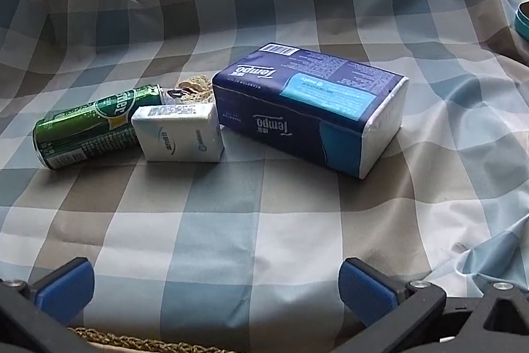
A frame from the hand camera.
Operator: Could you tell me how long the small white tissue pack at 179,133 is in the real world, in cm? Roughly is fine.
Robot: 8 centimeters.
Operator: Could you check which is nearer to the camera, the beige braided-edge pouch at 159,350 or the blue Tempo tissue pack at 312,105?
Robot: The beige braided-edge pouch.
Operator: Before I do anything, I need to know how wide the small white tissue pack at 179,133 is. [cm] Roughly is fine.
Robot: 5 centimeters.
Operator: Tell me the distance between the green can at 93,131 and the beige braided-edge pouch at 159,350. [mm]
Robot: 222 millimeters.
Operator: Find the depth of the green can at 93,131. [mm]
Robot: 358 millimeters.
